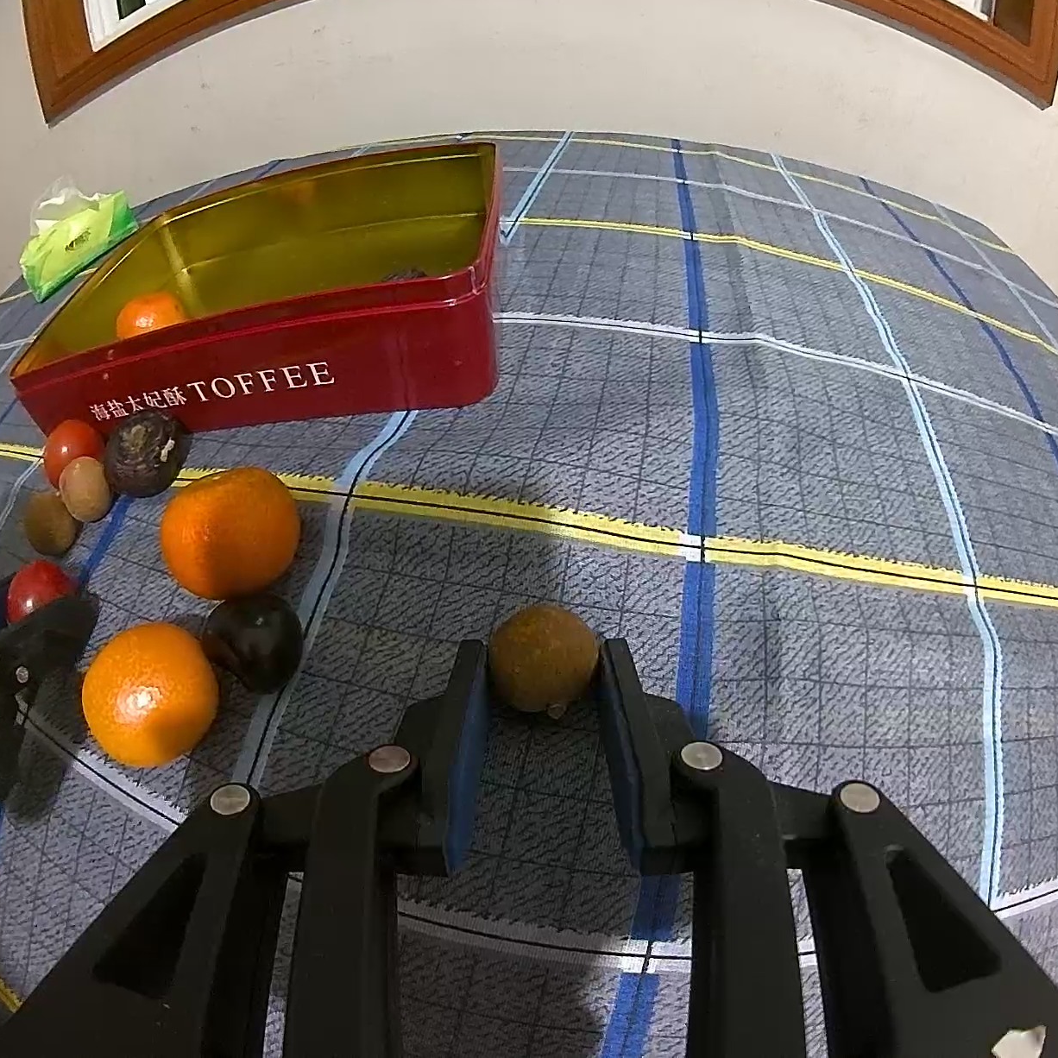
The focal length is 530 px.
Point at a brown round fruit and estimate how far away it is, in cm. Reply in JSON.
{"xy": [542, 654], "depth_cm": 11.1}
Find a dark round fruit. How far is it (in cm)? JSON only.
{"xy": [144, 456], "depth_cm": 15.2}
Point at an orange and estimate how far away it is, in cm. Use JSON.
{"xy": [148, 693], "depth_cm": 9.5}
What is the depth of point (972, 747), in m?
0.107
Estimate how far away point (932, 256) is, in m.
0.299
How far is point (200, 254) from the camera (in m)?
0.273
